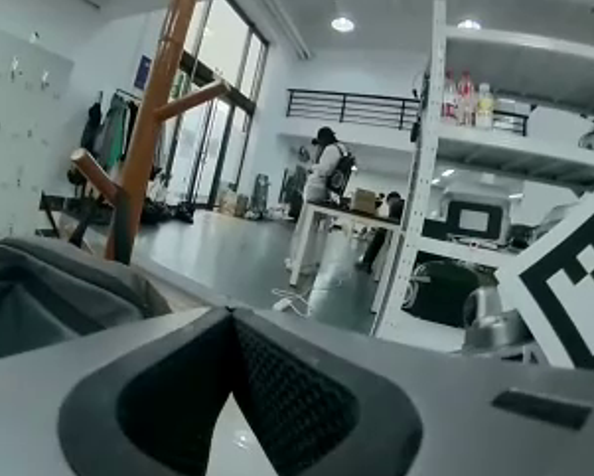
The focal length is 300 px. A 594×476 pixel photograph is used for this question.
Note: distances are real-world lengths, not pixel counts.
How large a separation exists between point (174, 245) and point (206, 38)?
3.95 metres

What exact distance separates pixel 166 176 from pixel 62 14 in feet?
8.97

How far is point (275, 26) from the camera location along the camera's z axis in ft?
17.17

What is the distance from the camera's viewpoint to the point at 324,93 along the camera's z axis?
642.4 centimetres

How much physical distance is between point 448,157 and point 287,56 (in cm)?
597.6

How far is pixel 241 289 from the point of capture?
236.0cm

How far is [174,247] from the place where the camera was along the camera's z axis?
2.91 m

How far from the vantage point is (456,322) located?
1.37m

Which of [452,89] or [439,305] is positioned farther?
[439,305]

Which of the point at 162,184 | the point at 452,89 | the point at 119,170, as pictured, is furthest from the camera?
the point at 162,184

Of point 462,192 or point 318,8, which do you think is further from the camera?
point 318,8

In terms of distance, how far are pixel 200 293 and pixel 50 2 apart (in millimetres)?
3298

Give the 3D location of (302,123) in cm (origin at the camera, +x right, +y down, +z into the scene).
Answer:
(20.6, -260.7, 657.7)

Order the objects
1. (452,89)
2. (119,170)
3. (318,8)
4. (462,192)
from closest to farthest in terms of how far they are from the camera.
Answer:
(452,89) < (462,192) < (119,170) < (318,8)

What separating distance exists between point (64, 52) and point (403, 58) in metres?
6.50

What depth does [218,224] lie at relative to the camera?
15.548 feet

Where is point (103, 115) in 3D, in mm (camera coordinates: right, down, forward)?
(-2126, -1309, 2633)

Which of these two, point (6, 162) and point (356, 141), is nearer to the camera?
point (6, 162)

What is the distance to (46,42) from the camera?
1.87 m

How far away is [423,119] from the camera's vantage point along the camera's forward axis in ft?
4.91

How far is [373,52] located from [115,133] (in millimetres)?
5891

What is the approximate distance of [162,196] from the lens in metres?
4.10

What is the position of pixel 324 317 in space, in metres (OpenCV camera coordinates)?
(0.205, 0.569, 2.230)
